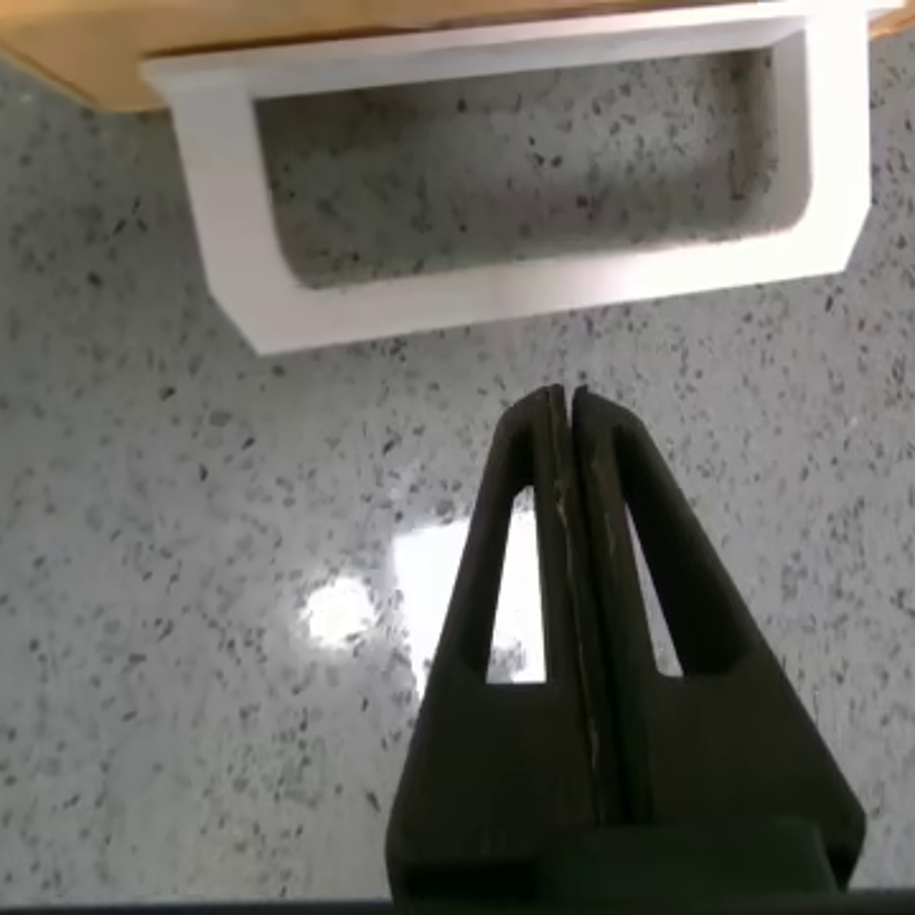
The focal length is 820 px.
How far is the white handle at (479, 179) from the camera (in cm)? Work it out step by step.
True span: about 14.4 cm
Opposite edges: (195, 207), (868, 141)
Apparent span = sqrt((868 - 195)^2 + (207 - 141)^2) = 676 px
Distance = focal length * true span / apparent span = 820 * 14.4 / 676 = 17.5 cm
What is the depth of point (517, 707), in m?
0.074
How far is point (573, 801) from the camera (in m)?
0.066
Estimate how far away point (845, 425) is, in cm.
24.3
